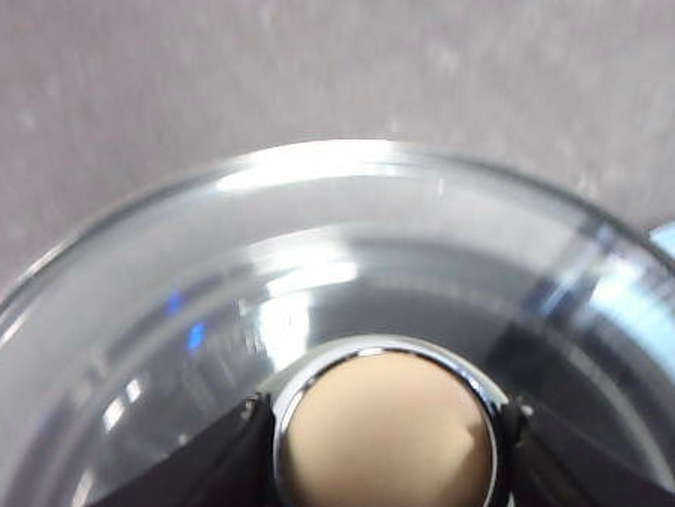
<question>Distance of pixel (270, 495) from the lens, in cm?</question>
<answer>Approx. 11.8 centimetres.</answer>
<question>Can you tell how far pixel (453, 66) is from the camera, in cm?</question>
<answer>Approx. 48.8 centimetres.</answer>
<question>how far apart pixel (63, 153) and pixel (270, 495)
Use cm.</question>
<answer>Approx. 39.8 centimetres.</answer>
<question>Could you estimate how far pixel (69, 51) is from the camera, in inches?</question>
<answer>Approx. 20.0 inches.</answer>
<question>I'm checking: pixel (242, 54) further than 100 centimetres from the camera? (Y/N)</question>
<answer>N.</answer>
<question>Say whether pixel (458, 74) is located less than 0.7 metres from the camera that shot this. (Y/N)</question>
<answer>Y.</answer>
